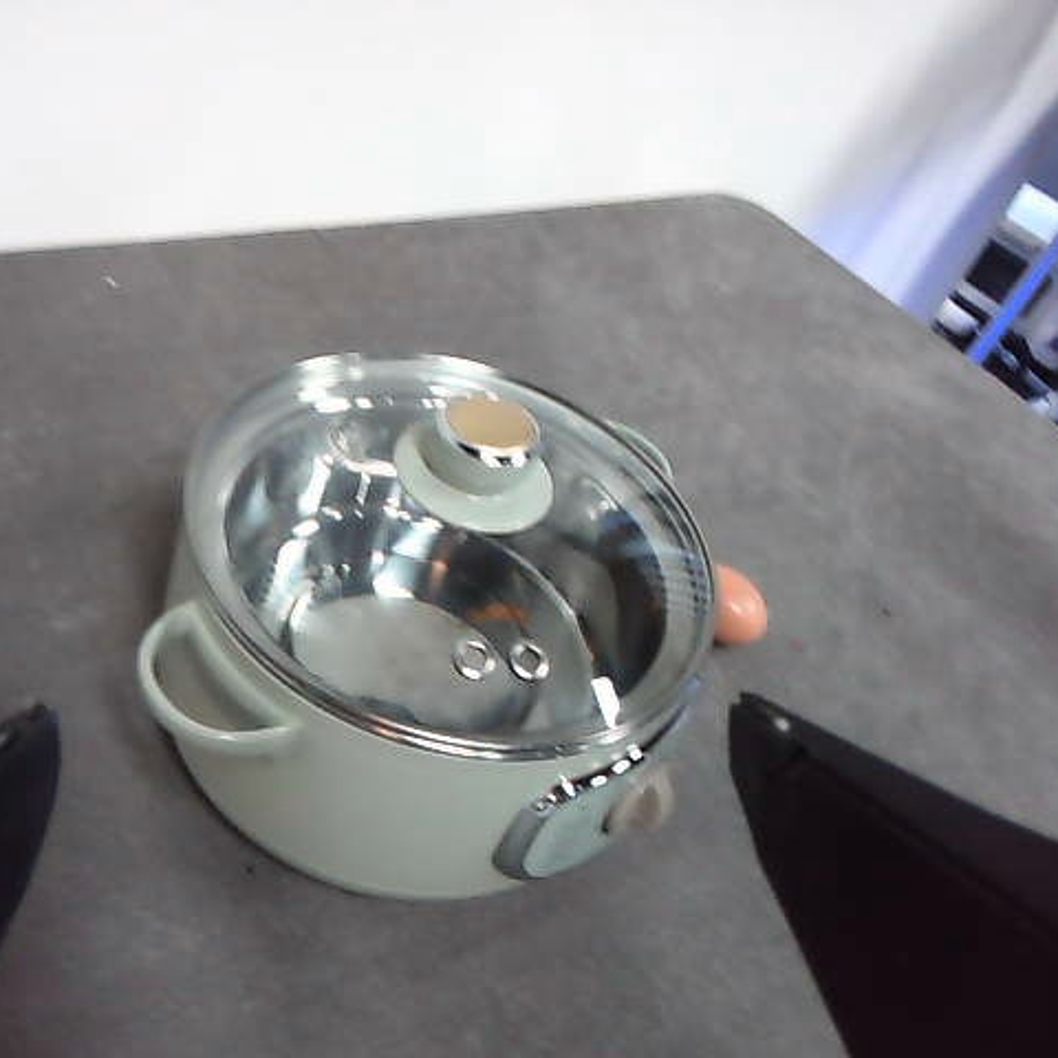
Does the pot near (338, 796) measure wider than 280 mm across? (yes/no)

No.

